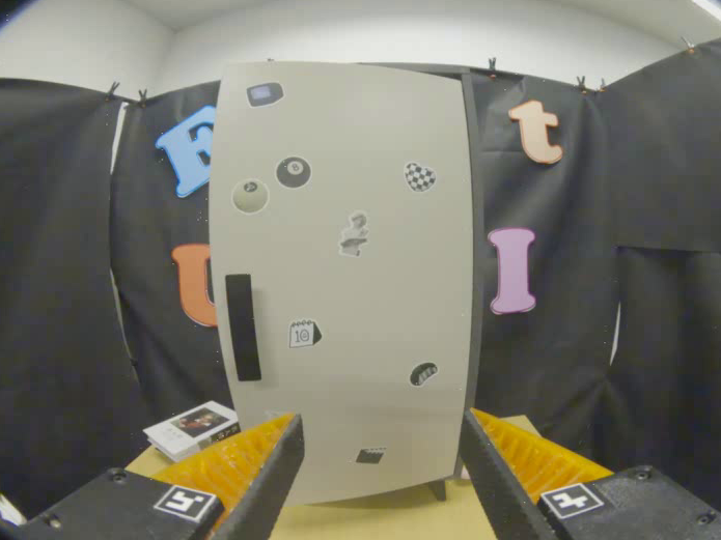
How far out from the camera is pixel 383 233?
1.275 feet

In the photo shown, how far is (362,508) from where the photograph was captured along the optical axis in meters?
0.55

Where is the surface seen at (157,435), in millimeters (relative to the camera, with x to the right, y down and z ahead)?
(-517, 464, 615)

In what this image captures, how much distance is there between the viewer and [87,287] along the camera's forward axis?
0.83m

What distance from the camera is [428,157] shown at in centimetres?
39.9

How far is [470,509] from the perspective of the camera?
49.8 centimetres

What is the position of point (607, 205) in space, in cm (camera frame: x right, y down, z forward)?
(77.3, -24.7, 82.2)

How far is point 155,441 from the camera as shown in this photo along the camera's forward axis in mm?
596

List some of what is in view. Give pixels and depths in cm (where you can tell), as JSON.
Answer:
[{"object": "black vertical handle", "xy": [242, 328]}, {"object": "tall pale grey shoe cabinet", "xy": [348, 262], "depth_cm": 37.7}]

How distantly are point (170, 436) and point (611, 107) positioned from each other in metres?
1.70

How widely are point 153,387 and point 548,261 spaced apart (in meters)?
1.44

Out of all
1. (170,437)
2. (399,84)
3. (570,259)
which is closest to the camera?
(399,84)

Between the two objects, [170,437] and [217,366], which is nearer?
[170,437]

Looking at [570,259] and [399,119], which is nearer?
[399,119]

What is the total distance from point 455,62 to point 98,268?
1.44 meters

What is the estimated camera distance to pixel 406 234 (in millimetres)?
398

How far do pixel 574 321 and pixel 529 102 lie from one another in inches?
32.30

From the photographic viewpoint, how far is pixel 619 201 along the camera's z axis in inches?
31.28
